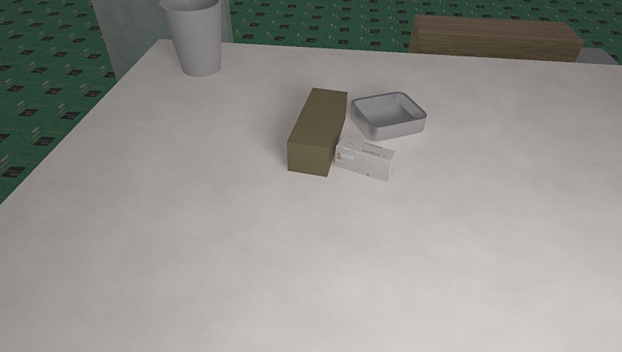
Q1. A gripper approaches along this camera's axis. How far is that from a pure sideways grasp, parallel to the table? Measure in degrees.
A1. 41

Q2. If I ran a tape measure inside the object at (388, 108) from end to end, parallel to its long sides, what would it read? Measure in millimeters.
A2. 73

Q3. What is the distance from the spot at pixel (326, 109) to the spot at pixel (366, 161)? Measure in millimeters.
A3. 86

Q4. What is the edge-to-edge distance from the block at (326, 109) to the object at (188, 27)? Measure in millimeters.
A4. 181

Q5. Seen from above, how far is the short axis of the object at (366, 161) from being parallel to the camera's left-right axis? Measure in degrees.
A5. 65

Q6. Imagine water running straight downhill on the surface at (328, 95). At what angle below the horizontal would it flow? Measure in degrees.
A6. 0

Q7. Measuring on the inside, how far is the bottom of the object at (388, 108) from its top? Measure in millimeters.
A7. 16

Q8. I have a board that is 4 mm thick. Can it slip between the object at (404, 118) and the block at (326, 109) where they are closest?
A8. yes

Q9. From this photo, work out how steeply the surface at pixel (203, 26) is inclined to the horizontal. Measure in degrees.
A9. 83

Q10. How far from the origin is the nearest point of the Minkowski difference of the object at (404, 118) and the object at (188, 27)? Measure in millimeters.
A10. 226

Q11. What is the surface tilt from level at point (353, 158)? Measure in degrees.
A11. 90

